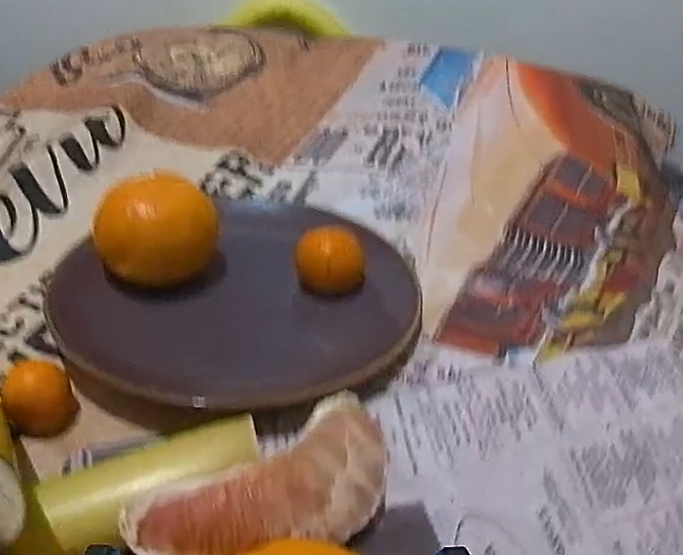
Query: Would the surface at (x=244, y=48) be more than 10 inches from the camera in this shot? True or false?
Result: True.
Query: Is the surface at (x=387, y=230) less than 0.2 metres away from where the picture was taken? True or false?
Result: False.
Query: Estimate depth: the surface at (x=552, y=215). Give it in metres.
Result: 0.405 metres.
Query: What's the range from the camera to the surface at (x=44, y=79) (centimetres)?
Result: 54.3 centimetres.
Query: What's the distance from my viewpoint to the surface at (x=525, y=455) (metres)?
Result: 0.245 metres.
